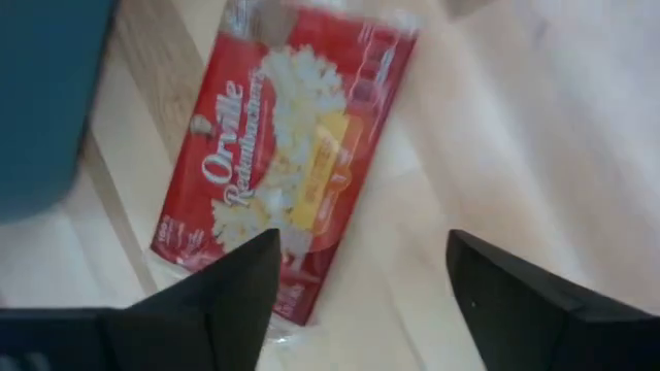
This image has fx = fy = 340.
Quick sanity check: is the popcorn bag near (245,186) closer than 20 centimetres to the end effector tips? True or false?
true
